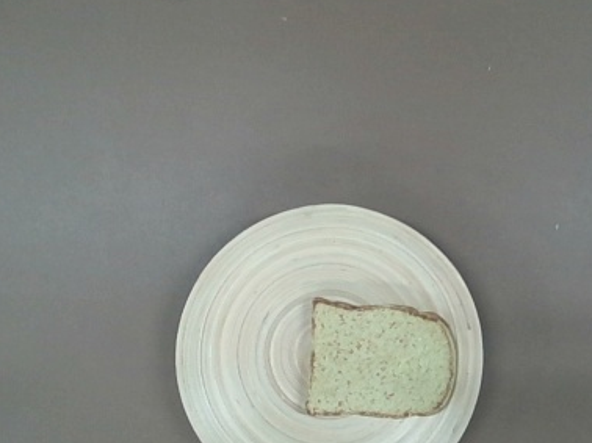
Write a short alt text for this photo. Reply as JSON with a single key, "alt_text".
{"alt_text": "A slice of bread on a pale round plate, seen from above on a plain grey-brown surface."}

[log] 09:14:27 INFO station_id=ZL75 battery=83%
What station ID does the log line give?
The station ID in the log line is ZL75.

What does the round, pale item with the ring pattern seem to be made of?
It looks like it's made of wood or bamboo with a whitish finish, though that's hard to be sure of from the photo.

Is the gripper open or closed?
Can't tell; no gripper is visible.

depth of the plate at x=243, y=349
Use centimetres. A rough figure will do.
roughly 61 centimeters

